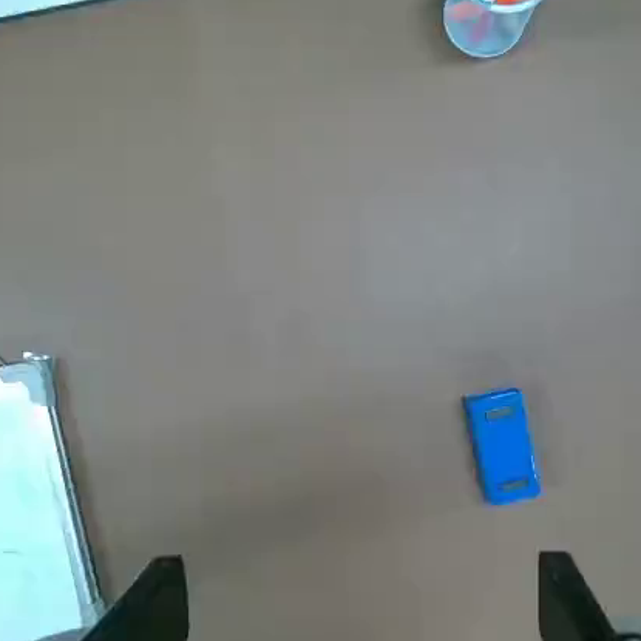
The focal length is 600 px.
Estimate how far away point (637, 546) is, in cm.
61.8
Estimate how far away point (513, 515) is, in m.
0.614
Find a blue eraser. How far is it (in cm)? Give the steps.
Position in the image: (496, 414)
Edges: (492, 393), (512, 500)
Apparent span = sqrt((512 - 492)^2 + (500 - 393)^2) = 109 px
Physical span ≈ 11.0 cm
Distance = focal length * physical span / apparent span = 600 * 11.0 / 109 = 60.6 cm
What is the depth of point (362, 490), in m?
0.610
